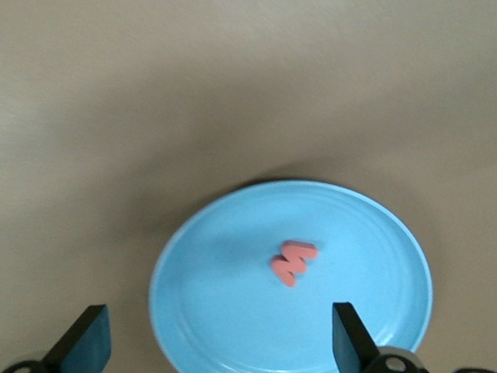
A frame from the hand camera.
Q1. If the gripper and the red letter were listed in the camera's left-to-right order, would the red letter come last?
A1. yes

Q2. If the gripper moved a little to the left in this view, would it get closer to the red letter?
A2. no

